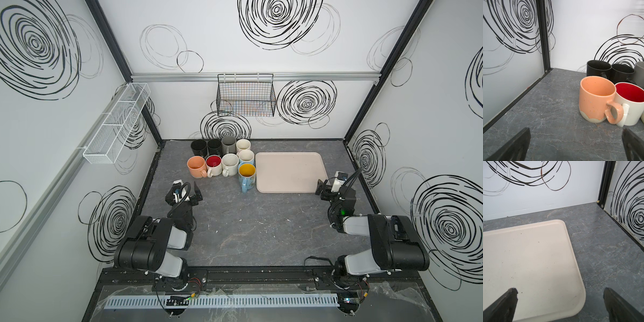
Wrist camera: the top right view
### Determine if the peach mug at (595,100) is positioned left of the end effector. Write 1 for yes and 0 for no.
0

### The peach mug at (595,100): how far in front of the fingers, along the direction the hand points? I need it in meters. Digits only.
0.11

